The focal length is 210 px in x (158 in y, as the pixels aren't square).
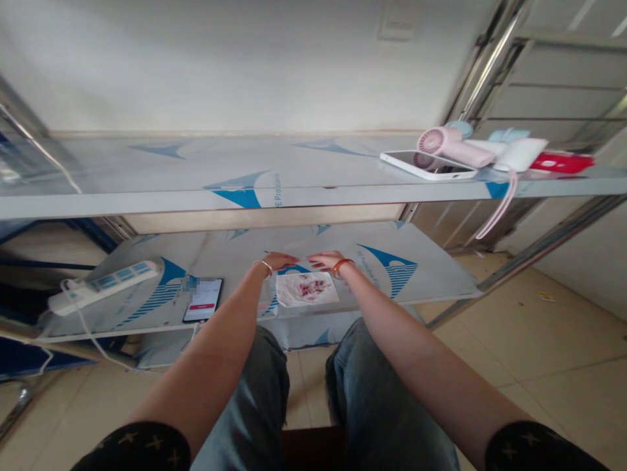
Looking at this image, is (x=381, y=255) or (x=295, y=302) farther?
(x=381, y=255)

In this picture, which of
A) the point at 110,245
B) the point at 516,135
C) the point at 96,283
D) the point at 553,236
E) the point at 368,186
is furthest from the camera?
the point at 110,245

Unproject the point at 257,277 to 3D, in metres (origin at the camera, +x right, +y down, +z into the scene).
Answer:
(-0.107, 0.105, 0.392)

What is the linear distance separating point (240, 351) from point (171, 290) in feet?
1.54

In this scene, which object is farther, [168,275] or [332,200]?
[168,275]

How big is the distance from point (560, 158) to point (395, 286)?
482 millimetres

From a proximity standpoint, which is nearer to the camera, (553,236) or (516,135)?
(516,135)

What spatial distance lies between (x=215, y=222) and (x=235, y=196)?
2.211 ft

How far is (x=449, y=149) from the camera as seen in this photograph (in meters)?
0.36

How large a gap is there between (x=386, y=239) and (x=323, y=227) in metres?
0.26

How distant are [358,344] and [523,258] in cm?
50.3

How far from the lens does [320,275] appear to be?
0.66 m

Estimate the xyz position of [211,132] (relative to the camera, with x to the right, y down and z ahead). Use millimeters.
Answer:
(-290, -391, 591)

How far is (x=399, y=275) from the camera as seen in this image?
669mm

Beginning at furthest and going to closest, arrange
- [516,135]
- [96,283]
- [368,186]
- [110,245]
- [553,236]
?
[110,245] > [96,283] > [553,236] > [516,135] > [368,186]

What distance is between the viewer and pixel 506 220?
53.70 inches

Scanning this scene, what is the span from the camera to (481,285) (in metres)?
0.62

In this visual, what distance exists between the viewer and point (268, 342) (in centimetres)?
31.9

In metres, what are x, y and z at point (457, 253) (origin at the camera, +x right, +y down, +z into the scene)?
(0.975, 0.165, 1.436)

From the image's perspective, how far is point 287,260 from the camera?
48.5 cm

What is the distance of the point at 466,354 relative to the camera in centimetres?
88.5

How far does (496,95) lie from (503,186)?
758 millimetres

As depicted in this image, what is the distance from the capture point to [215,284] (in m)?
0.61
